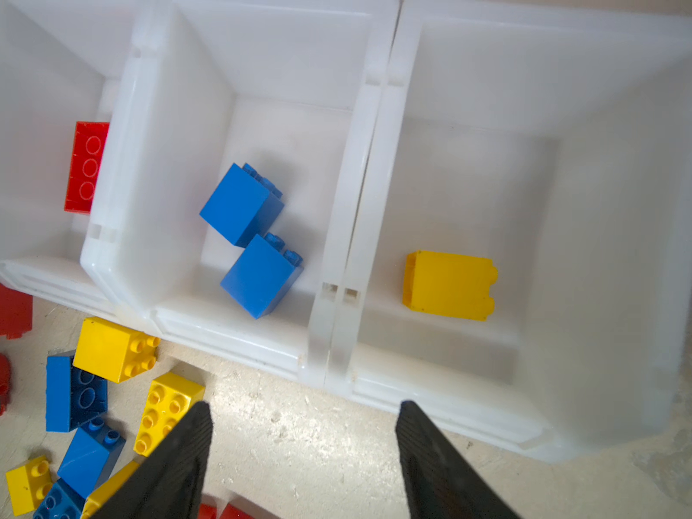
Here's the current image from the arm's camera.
Input: Counting items across the picture from one side, which side, left or right, should you count from for the bigger yellow square brick near (28, 480) to be counted before the blue block near (244, 206)?
Output: left
Input: As seen from the camera, a string stretched from the bigger yellow square brick near (28, 480) to the gripper would run in which direction, right or left?
Output: right
Input: Taking the top-left corner as the origin, which would have the minimum y pixel coordinate, the bigger yellow square brick near (28, 480) or the blue block near (244, 206)?
Output: the blue block
